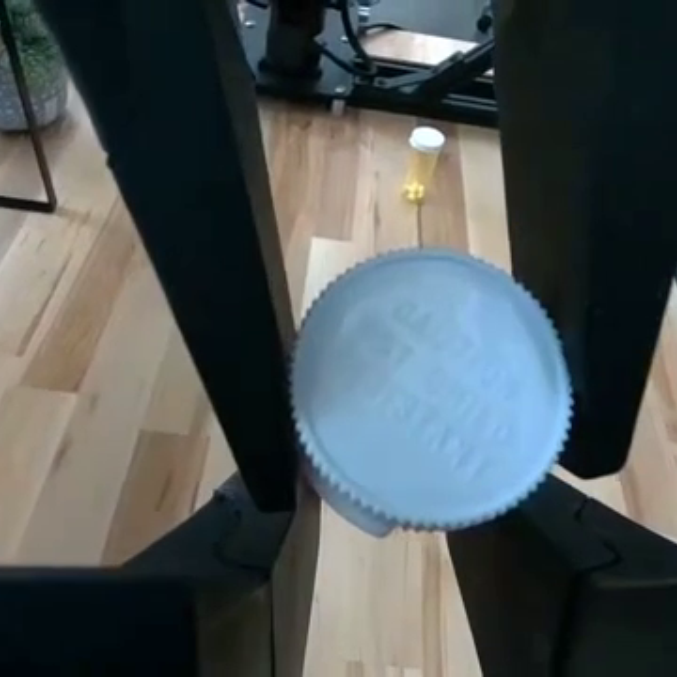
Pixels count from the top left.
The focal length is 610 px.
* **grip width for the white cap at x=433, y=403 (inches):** 1.2
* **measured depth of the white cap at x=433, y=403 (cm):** 6.5
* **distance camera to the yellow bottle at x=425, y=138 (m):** 0.498
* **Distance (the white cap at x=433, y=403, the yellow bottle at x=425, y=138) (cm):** 47.1
